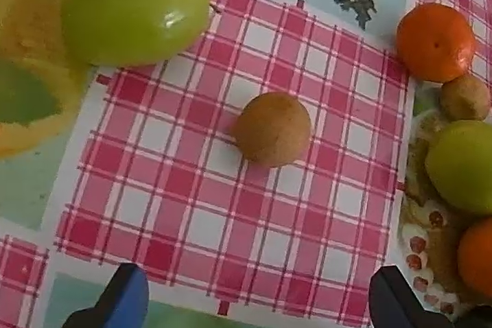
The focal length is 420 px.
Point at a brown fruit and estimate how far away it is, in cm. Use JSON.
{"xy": [272, 132], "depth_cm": 13.6}
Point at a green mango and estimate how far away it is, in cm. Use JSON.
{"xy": [138, 9], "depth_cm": 11.8}
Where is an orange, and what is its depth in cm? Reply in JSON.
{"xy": [436, 42], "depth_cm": 16.3}
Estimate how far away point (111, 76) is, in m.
0.142
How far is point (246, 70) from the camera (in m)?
0.159
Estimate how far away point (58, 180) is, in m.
0.128
